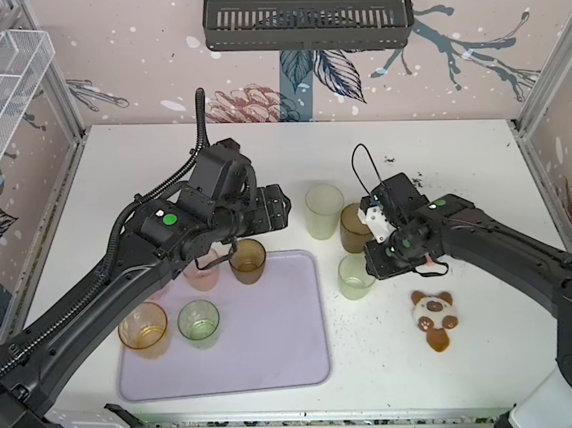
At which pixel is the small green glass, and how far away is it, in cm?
(198, 319), 88.5 cm
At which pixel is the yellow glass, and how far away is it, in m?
(143, 328), 0.877 m
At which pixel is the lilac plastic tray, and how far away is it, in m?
(273, 331), 0.886 m
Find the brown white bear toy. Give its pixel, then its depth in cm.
(435, 314), 87.6 cm
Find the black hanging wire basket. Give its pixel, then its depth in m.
(377, 15), 0.952 m
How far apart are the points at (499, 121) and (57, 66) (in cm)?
112.1
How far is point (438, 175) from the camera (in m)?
1.12
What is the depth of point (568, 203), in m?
1.09
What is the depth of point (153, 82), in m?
1.17
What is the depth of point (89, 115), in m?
1.24
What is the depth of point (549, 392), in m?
0.56
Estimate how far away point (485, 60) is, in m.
1.13
